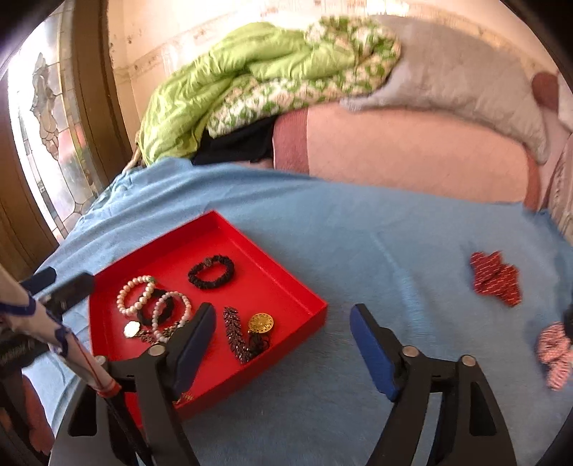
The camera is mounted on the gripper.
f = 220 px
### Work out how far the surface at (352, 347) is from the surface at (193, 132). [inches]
25.9 inches

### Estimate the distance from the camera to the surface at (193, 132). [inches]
21.6 inches

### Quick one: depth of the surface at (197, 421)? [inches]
5.4 inches

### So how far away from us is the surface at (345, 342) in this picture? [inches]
7.5 inches

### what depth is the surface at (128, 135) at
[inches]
32.1 inches

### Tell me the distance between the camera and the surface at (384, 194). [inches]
15.7 inches

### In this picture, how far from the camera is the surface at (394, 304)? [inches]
8.4 inches

